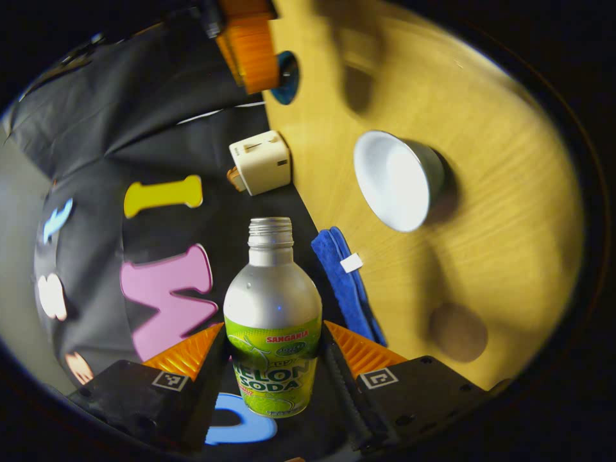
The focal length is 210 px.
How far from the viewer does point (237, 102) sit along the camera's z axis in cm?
50.1

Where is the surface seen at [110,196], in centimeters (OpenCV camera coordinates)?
(-70.1, -15.5, 47.6)

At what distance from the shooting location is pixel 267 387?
0.09m

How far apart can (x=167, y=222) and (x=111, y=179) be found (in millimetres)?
374

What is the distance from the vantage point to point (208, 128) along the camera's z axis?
1.680ft

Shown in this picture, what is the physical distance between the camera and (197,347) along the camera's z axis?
84mm

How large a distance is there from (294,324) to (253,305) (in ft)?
0.08

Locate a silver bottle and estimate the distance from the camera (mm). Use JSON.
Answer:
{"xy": [273, 333], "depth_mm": 91}

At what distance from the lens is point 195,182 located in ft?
1.68

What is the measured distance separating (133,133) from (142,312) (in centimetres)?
64.7

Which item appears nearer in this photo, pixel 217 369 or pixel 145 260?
pixel 217 369

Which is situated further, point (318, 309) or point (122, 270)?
point (122, 270)

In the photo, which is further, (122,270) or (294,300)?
(122,270)

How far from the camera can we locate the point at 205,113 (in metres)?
0.49

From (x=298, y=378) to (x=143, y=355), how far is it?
528 mm

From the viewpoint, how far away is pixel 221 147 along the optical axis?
0.55 m

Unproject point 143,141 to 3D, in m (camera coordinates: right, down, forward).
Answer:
(-0.522, -0.349, 0.453)

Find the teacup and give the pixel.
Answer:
(398, 179)

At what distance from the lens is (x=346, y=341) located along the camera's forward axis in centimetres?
10.4
